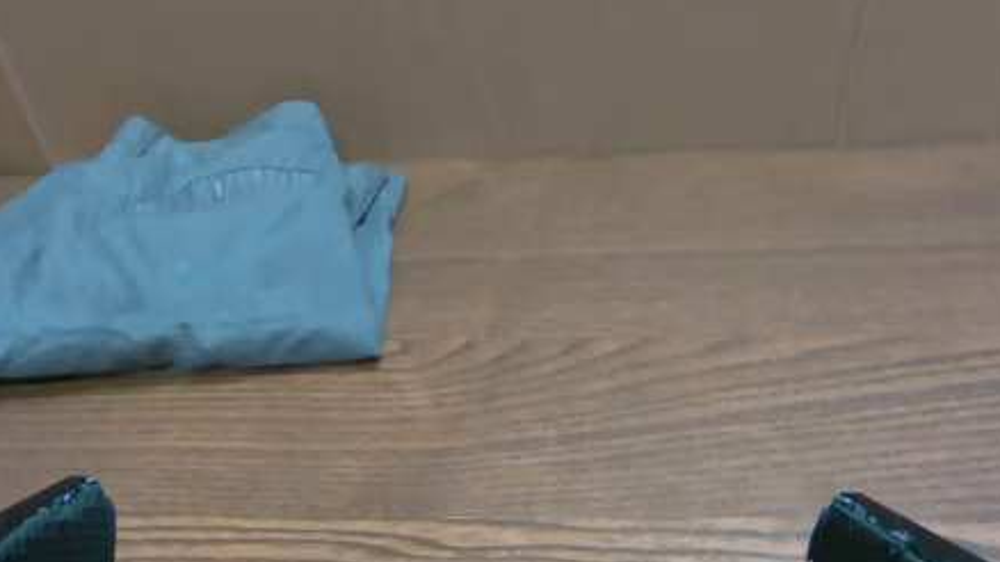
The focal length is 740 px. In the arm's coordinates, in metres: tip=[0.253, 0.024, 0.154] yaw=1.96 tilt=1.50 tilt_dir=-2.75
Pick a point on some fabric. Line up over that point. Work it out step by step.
Fabric: pixel (188, 257)
Going straight down, the gripper lands: below the image
Gap right in the image ≈ -0.173 m
Gap up in the image ≈ 0.314 m
Image right, in the arm's axes = (cos(yaw), sin(yaw)) = (cos(1.96), sin(1.96)) = (-0.379, 0.925)
Image up, in the arm's axes = (-sin(yaw), cos(yaw)) = (-0.925, -0.379)
Move = gap right × image right + gap up × image up = -0.173 × (-0.379, 0.925) + 0.314 × (-0.925, -0.379) = (-0.225, -0.279) m
Target = tip + move = (0.253, 0.024) + (-0.225, -0.279) = (0.028, -0.255) m
Distance to move = √((-0.225)² + (-0.279)²) = 0.358 m
Lined up before moving (within 0.02 m)? 0.358 ≥ 0.02, so no
